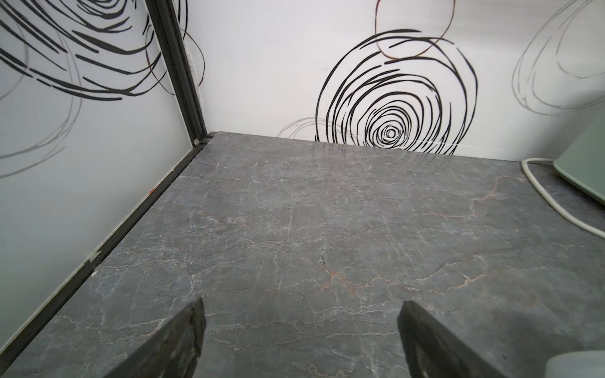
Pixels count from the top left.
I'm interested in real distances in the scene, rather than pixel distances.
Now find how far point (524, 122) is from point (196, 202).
0.621 meters
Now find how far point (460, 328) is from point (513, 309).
0.066 meters
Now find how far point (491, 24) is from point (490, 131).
0.188 meters
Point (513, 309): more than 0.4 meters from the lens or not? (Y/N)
N
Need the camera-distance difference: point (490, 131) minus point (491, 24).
0.098 meters
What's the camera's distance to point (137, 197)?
0.359 meters
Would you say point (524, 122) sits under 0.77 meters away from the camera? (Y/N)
Y
